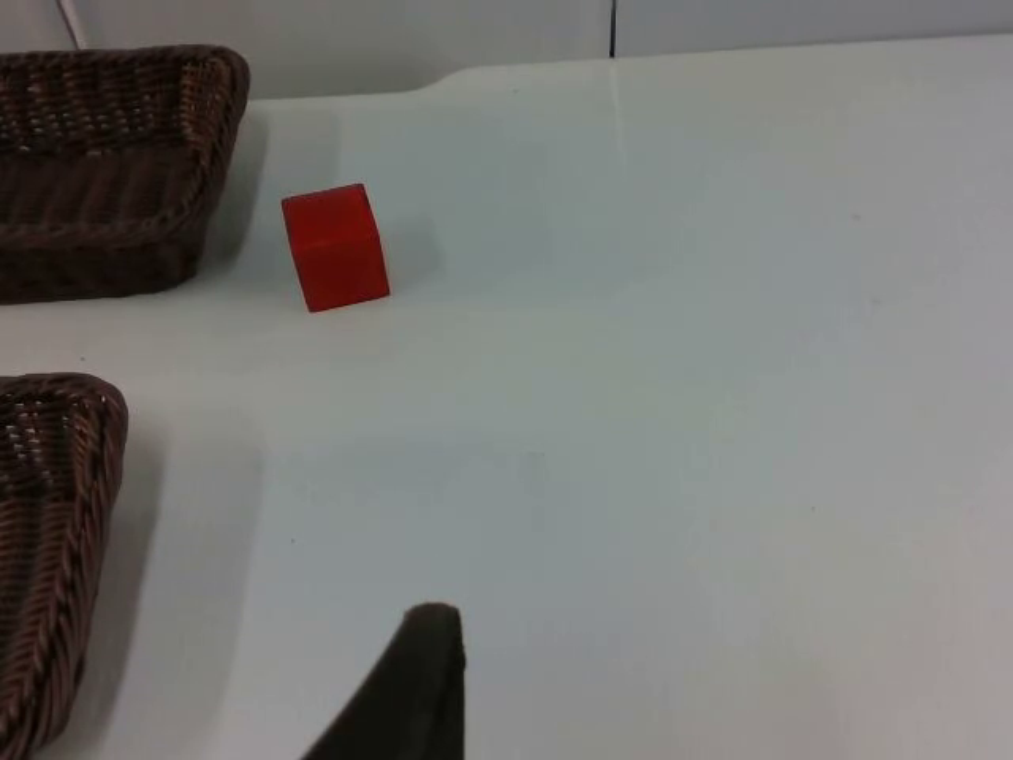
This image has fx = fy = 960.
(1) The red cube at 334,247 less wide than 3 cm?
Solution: nope
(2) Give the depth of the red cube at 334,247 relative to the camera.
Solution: 53.6 cm
